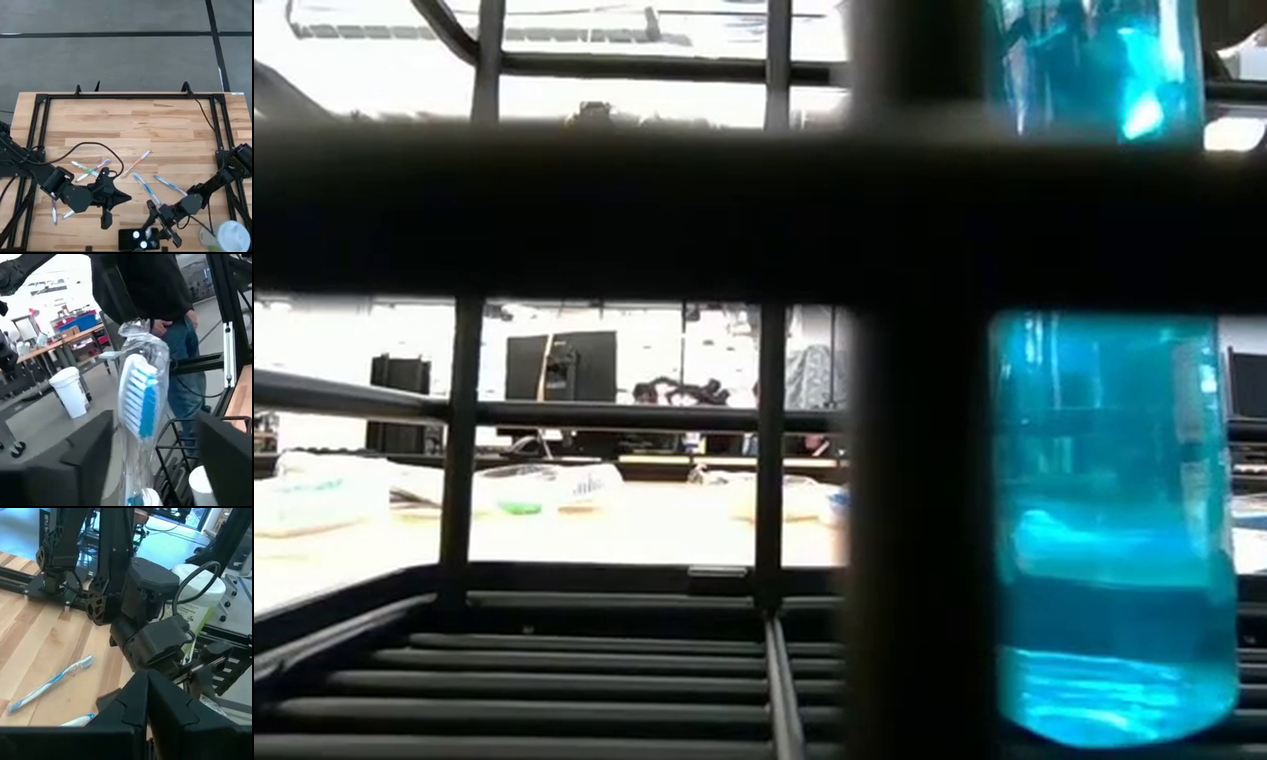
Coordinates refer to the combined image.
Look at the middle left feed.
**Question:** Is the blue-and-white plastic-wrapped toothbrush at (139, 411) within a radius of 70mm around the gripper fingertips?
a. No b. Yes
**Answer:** b

